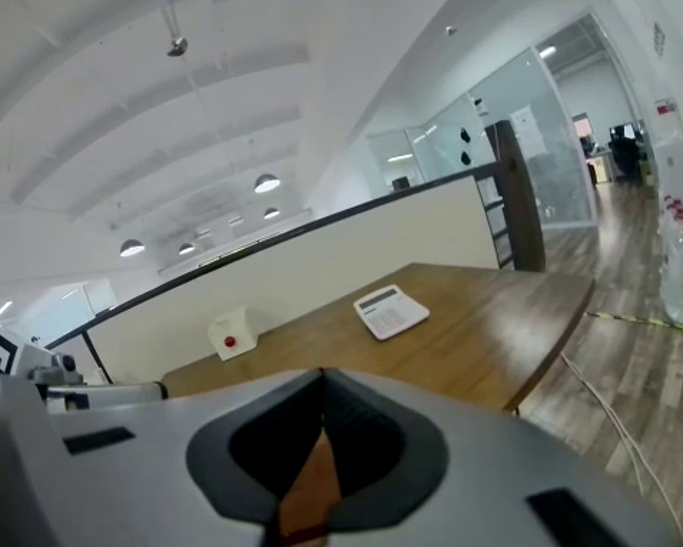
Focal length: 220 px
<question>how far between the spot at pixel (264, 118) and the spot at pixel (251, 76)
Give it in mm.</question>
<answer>The actual distance between the spot at pixel (264, 118) and the spot at pixel (251, 76) is close to 830 millimetres.</answer>
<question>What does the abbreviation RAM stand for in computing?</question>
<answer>Random access memory</answer>
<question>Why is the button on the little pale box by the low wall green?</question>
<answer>It isn't green, it's red.</answer>
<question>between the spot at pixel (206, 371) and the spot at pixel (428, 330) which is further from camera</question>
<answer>Looking at the spot at pixel (206, 371) and the spot at pixel (428, 330), the one further back is the spot at pixel (206, 371).</answer>
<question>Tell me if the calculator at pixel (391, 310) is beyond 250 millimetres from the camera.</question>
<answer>yes</answer>
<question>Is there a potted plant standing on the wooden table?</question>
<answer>No, there isn't.</answer>
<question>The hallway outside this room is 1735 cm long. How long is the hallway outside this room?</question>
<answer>1735 cm</answer>
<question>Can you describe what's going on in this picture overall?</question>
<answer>A tilted, wide-angle view from a gripper shows a wooden table beside a low pale wall with a dark rail, with a few objects on the table. Beyond it is a bright white indoor space with hanging lamps, glass partitions and a wood-look floor. Through an opening on the right, an office area with a chair and a monitor is visible.</answer>
